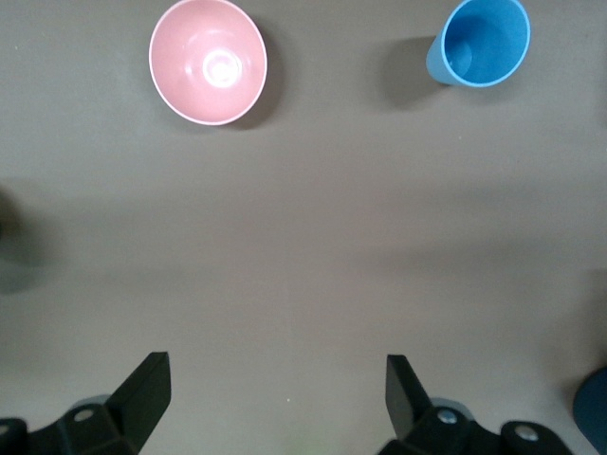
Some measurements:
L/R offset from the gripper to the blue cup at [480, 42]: right: 8.5 inches
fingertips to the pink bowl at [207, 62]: left: 4.3 inches / up: 9.2 inches / forward: 12.7 inches
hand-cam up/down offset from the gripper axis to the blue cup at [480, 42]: up: 9.6 inches
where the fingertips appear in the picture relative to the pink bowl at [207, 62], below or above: below
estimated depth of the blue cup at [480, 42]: 16.6 inches
